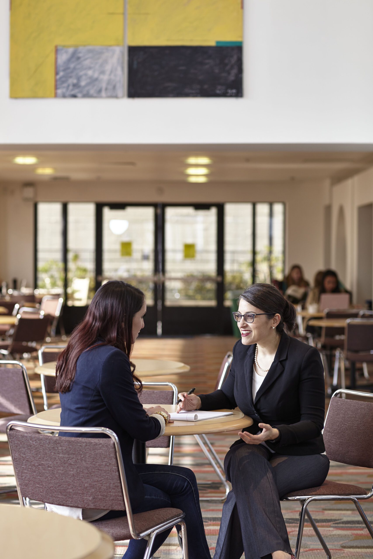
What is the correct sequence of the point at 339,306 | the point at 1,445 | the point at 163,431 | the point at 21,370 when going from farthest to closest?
the point at 339,306
the point at 1,445
the point at 21,370
the point at 163,431

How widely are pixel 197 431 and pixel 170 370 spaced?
1.73 meters

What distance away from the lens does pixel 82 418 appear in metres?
2.25

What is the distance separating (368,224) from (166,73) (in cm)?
584

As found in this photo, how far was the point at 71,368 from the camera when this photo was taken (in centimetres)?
230

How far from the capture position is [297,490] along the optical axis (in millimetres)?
2613

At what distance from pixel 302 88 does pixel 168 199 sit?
765cm

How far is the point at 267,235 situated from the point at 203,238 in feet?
4.75

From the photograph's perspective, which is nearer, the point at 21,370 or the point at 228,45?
the point at 21,370

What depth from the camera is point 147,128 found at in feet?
22.7

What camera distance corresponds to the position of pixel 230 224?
1441 centimetres

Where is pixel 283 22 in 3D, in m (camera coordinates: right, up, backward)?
(1.03, 2.73, -6.78)

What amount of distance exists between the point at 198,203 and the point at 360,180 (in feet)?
14.1

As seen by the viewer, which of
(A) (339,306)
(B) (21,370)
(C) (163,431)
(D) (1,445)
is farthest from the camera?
(A) (339,306)

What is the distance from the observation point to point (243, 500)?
8.14ft

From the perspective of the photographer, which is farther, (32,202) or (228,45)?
(32,202)

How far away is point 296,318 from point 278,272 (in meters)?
11.5

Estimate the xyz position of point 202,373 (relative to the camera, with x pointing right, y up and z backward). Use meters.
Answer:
(0.23, -1.33, -9.09)

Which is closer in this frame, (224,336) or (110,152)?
(110,152)

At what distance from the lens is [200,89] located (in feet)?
22.5

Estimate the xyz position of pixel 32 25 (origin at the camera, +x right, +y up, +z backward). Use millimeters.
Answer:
(-1654, 2732, -6852)

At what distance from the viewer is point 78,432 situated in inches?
80.0

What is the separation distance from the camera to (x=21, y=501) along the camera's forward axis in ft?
7.39
